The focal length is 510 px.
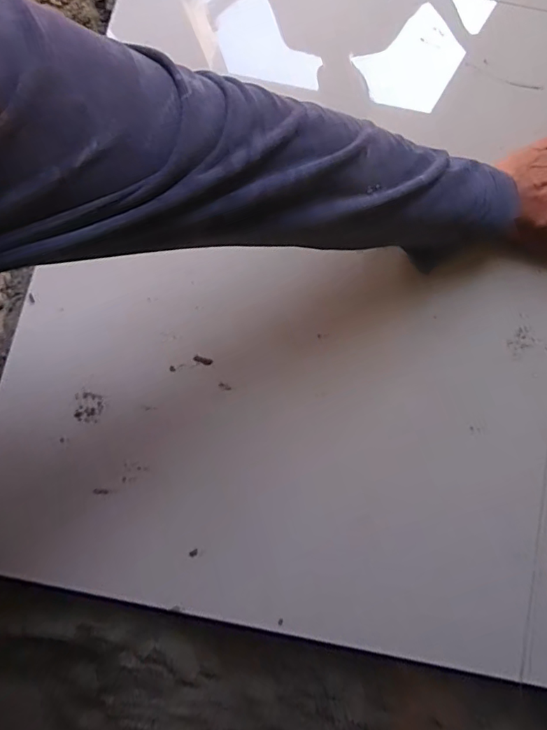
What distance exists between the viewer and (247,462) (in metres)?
0.49

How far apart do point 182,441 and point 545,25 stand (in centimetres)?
53.1

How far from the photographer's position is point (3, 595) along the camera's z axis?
20.67 inches

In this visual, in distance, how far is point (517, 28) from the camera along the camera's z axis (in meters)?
0.42

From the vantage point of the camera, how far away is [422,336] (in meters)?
0.47

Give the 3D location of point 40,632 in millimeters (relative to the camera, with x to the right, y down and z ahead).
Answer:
(-183, 194, 524)

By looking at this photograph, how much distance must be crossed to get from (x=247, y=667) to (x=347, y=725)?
0.09 m

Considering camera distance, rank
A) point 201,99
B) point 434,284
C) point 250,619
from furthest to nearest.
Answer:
point 250,619, point 434,284, point 201,99

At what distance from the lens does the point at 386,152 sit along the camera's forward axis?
0.987ft

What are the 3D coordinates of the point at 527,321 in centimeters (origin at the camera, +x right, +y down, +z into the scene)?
(23.4, -4.7, 45.4)

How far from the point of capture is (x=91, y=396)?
1.603ft

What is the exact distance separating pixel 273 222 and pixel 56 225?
11.9 cm

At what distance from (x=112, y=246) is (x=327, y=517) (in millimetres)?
338

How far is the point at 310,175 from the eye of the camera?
25.8 centimetres

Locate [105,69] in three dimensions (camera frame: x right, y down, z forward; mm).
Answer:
(-65, -116, 181)

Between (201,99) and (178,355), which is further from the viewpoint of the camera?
(178,355)

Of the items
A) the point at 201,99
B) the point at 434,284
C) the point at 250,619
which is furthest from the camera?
the point at 250,619

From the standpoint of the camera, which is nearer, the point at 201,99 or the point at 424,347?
the point at 201,99

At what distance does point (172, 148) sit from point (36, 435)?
1.172ft

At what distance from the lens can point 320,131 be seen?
0.26 m

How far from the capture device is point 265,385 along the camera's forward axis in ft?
1.57

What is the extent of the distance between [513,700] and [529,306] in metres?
0.32
